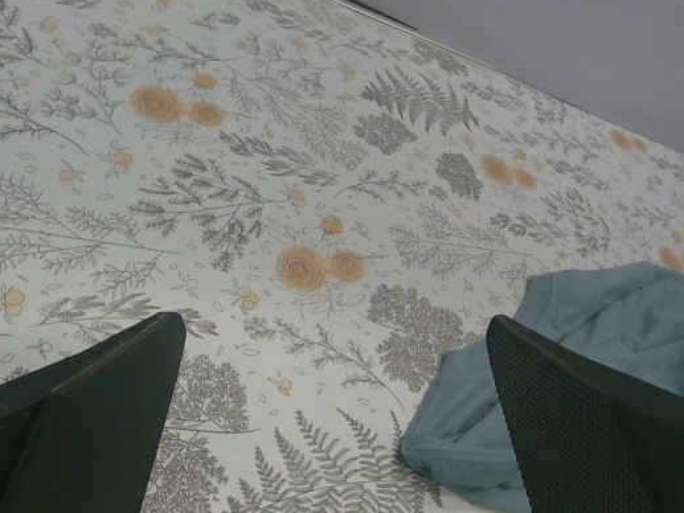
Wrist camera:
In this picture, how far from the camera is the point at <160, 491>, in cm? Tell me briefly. Close to 28.6 cm.
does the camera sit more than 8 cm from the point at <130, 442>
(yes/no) yes
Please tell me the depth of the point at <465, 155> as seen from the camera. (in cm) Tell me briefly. That's 56.6 cm.
